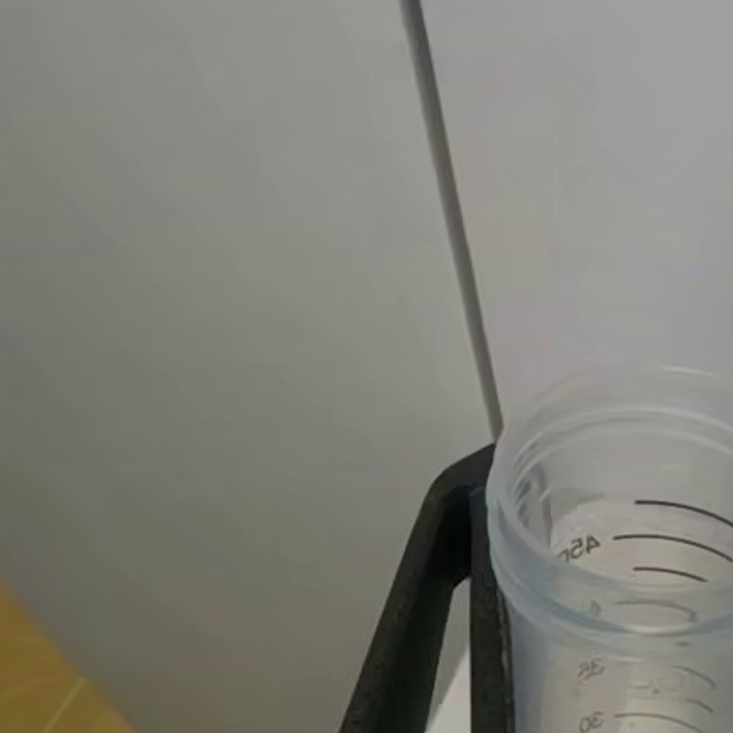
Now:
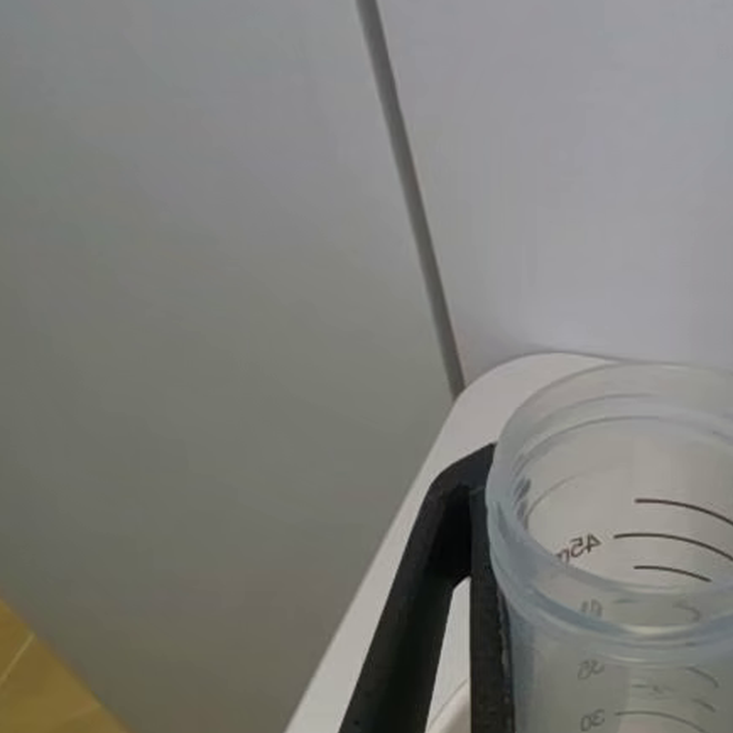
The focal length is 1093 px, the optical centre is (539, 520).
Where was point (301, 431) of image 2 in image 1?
[369, 542]
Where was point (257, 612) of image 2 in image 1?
[313, 687]
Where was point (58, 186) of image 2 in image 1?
[166, 332]
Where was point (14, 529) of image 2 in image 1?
[87, 600]
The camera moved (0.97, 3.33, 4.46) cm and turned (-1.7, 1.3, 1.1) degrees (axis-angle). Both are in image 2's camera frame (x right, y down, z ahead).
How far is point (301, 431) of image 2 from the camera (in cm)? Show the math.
In image 1: (369, 542)
Lens distortion: small
Corrected for the turn = (369, 542) rotated by (1.7, -1.3, -1.1) degrees = (344, 513)
Shift in y = 513 - 431 = 82 px
Pixels from centre = 513 - 520 = -7 px
Depth = (focal length * move down - pixels from centre * move ahead) / shift = (1093 * 3.33 - (-7) * 4.46) / 82 = (3639.69 - (-31.22)) / 82 = 3670.91 / 82 = 44.8 cm
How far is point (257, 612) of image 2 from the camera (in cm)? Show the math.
In image 1: (313, 687)
Lens distortion: small
Corrected for the turn = (313, 687) rotated by (1.7, -1.3, -1.1) degrees = (291, 659)
Shift in y = 659 - 612 = 47 px
Pixels from centre = 659 - 520 = 139 px
Depth = (focal length * move down - pixels from centre * move ahead) / shift = (1093 * 3.33 - 139 * 4.46) / 47 = (3639.69 - 619.94) / 47 = 3019.75 / 47 = 64.2 cm
